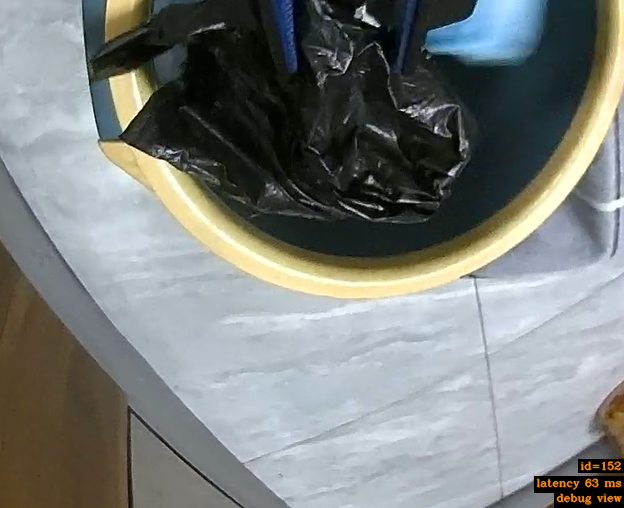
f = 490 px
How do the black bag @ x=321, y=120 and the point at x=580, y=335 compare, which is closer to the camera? black bag @ x=321, y=120
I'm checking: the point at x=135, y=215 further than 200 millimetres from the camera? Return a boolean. true
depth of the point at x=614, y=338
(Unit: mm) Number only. 893
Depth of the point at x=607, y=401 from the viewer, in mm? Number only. 1059
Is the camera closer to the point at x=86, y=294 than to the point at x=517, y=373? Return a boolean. true
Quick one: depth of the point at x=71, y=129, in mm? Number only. 419
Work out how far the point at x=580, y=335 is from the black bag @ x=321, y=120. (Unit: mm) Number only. 901
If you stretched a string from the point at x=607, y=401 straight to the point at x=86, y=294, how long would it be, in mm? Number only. 1200
